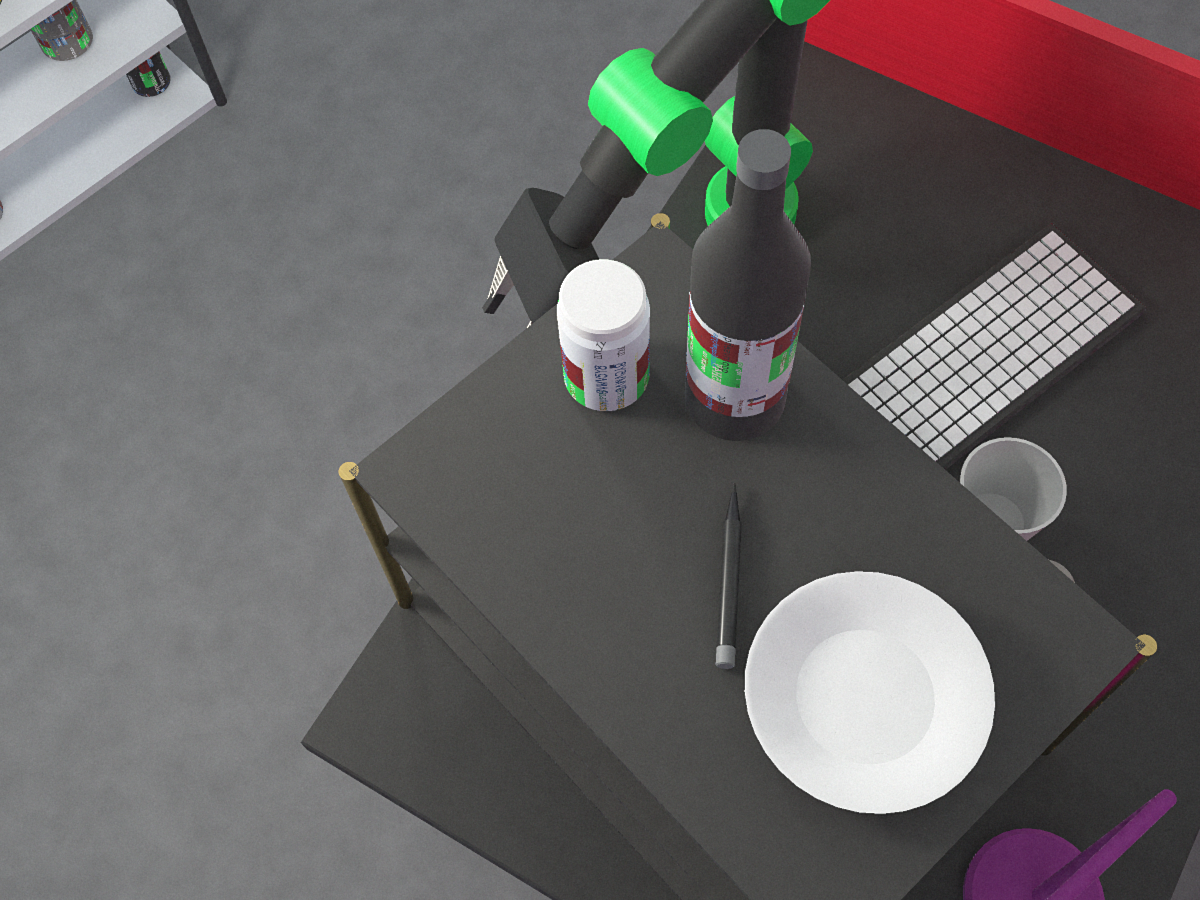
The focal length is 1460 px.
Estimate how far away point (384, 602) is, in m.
2.038
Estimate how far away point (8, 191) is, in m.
2.335
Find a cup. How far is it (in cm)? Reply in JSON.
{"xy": [1016, 483], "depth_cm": 134.4}
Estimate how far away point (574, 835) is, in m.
1.249
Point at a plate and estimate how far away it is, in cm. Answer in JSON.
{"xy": [869, 692], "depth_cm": 99.6}
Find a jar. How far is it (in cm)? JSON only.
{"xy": [604, 334], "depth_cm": 99.3}
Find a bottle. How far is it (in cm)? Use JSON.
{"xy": [746, 299], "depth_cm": 91.0}
